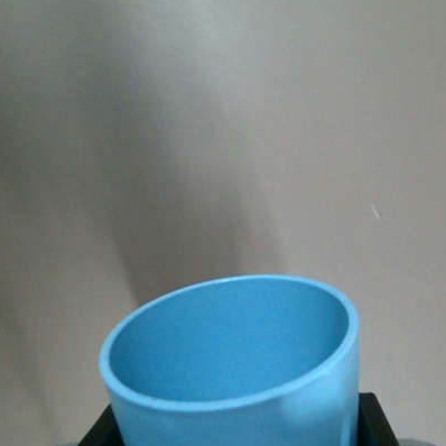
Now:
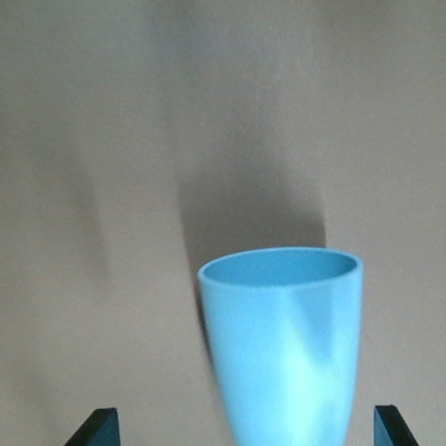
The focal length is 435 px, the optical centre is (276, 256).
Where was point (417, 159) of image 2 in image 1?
[160, 37]
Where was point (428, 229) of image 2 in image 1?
[182, 97]
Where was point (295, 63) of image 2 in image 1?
out of view
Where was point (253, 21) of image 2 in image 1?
out of view
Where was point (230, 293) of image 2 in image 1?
moved
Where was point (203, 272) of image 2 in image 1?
moved
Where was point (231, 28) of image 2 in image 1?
out of view
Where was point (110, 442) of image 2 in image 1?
on the gripper
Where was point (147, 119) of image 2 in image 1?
out of view
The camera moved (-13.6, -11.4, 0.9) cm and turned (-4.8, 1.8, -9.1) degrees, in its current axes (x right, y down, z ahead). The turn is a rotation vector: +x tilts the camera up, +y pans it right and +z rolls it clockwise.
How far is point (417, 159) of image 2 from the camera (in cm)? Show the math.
Same point in image 1: (160, 37)
Lens distortion: small
Without the rotation = (160, 37) rotated by (4.8, -1.8, 9.1) degrees = (180, -31)
Parallax in x = 180 - 417 = -237 px
Pixels from centre = 180 - 276 = -96 px
Depth = (focal length * move right - pixels from centre * move ahead) / parallax = (435 * (-13.6) - (-96) * 0.9) / (-237) = (-5916 - (-86.4)) / (-237) = -5829.6 / (-237) = 24.6 cm
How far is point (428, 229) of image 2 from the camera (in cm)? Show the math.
Same point in image 1: (182, 97)
Lens distortion: small
Without the rotation = (182, 97) rotated by (4.8, -1.8, 9.1) degrees = (194, 38)
Parallax in x = 194 - 428 = -234 px
Pixels from centre = 194 - 276 = -82 px
Depth = (focal length * move right - pixels from centre * move ahead) / parallax = (435 * (-13.6) - (-82) * 0.9) / (-234) = (-5916 - (-73.8)) / (-234) = -5842.2 / (-234) = 25.0 cm
